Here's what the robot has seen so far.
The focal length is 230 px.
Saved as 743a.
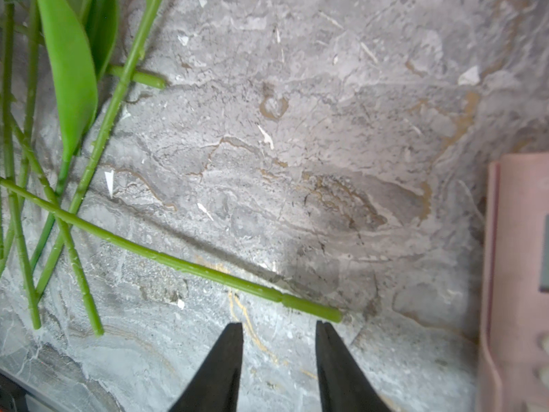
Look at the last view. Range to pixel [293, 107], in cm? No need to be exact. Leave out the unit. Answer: 11
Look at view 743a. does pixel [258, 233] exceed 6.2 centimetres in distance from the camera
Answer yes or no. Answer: yes
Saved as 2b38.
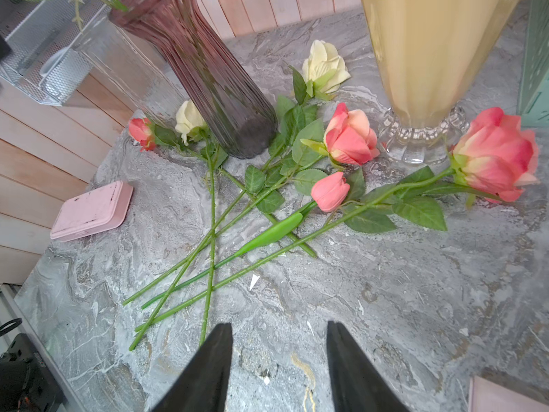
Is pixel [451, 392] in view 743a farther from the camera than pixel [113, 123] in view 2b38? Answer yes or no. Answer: no
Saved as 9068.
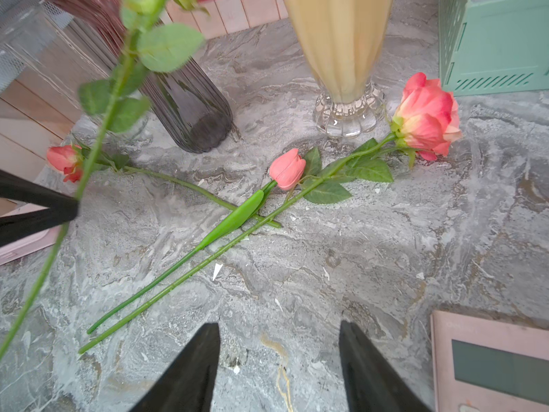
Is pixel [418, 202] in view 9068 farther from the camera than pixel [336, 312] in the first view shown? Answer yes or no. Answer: yes
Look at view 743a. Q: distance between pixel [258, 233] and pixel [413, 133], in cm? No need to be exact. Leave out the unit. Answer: 8
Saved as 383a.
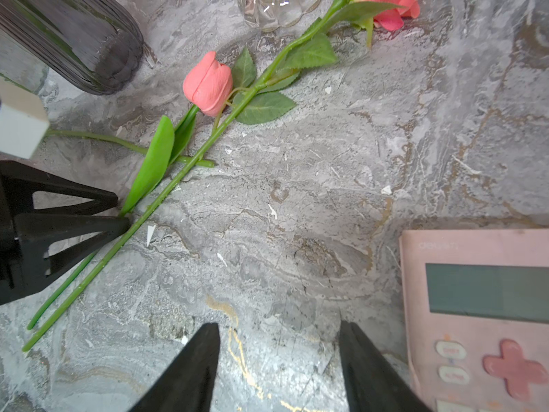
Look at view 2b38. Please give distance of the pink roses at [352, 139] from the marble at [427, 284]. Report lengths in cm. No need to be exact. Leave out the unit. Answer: 16
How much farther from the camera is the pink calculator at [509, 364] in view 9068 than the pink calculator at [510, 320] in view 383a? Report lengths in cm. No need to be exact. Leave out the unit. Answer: 4
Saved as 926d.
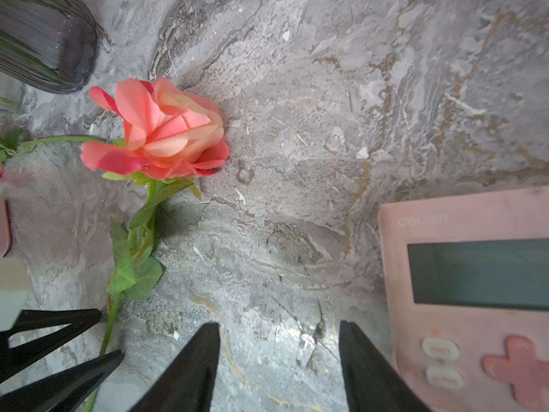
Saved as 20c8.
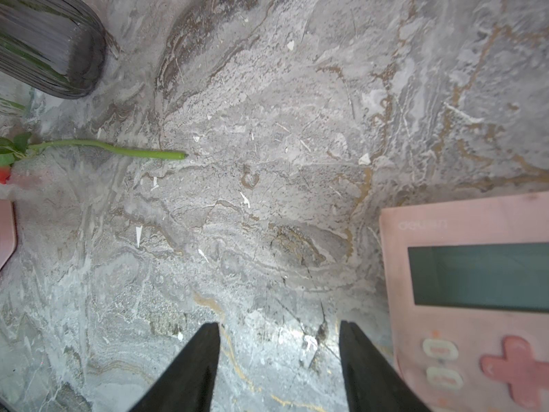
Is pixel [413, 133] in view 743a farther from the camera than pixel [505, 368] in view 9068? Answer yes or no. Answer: no
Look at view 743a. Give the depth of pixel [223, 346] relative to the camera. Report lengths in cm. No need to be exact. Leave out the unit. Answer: 8
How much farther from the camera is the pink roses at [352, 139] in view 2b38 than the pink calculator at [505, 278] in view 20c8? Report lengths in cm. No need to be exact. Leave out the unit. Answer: 17
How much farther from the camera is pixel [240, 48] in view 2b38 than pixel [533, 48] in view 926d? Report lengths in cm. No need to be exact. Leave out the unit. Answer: 47
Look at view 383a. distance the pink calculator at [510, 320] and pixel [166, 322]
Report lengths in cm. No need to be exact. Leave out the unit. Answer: 23
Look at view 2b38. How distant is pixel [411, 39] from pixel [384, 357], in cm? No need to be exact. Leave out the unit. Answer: 24
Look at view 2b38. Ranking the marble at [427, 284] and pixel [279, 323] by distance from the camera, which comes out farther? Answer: pixel [279, 323]
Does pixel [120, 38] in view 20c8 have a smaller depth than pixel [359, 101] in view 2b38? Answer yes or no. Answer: yes
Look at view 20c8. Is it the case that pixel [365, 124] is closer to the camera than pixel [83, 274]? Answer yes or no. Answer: yes
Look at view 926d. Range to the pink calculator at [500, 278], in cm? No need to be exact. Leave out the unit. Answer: 8
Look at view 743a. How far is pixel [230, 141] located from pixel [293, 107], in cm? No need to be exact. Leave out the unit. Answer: 4
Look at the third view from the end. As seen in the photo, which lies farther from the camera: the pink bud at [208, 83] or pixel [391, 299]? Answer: pink bud at [208, 83]
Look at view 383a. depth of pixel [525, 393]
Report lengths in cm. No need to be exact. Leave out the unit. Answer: 10
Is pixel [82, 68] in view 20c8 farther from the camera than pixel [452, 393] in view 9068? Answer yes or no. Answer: yes
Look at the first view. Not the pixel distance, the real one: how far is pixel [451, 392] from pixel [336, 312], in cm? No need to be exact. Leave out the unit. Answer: 5
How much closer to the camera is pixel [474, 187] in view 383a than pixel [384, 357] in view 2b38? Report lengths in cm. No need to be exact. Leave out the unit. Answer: 7
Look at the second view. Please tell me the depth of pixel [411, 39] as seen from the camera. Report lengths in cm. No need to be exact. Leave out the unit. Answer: 15
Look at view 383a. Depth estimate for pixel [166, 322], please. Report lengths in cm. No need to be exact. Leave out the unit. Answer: 20
